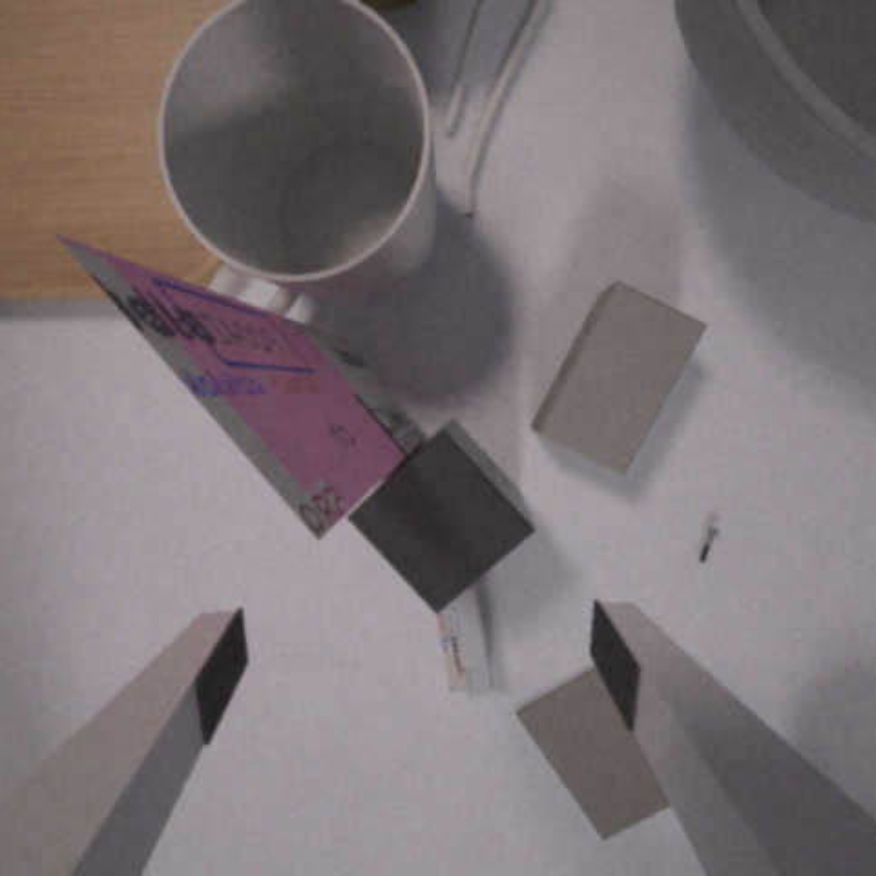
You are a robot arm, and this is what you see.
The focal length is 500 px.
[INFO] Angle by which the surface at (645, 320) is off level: 0°
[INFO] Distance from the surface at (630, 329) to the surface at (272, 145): 18.6 cm
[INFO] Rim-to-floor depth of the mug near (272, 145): 8.8 cm
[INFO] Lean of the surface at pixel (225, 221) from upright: 3°
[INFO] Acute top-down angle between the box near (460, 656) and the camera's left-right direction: 79°
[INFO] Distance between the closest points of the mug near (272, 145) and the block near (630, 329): 8.3 cm
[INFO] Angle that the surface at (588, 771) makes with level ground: 0°
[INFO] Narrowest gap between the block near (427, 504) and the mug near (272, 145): 6.6 cm
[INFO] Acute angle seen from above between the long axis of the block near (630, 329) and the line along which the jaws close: 63°
